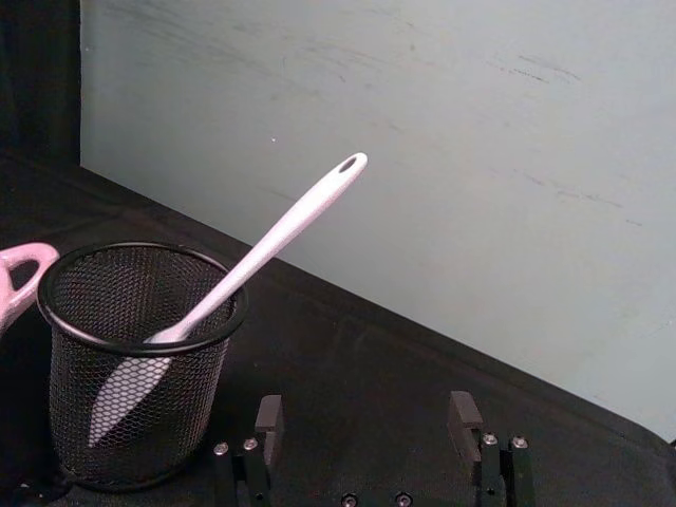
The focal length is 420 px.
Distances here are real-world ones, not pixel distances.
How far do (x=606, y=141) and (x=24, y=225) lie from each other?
710 mm

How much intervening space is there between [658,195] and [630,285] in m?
0.143

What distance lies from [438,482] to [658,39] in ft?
1.966

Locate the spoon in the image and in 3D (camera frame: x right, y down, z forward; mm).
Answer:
(283,235), at (-27, -10, 209)

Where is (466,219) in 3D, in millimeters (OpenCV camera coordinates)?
(212, -58, 682)

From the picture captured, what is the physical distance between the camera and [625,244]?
0.623 metres

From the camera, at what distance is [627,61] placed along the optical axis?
54.4 cm

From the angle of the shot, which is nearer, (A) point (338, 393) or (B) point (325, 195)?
(B) point (325, 195)

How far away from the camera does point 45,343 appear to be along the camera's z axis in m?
0.302

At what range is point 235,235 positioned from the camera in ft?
2.728

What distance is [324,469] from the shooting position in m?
0.277

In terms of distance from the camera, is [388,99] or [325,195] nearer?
[325,195]

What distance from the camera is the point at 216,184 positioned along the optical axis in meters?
0.803

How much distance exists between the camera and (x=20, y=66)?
0.733m

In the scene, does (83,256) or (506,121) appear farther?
(506,121)

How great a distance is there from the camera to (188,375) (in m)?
0.206

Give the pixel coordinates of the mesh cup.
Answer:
[137, 370]

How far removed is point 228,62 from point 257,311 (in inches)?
20.37

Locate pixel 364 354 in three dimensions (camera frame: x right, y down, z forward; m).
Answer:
(0.024, 0.088, 0.366)
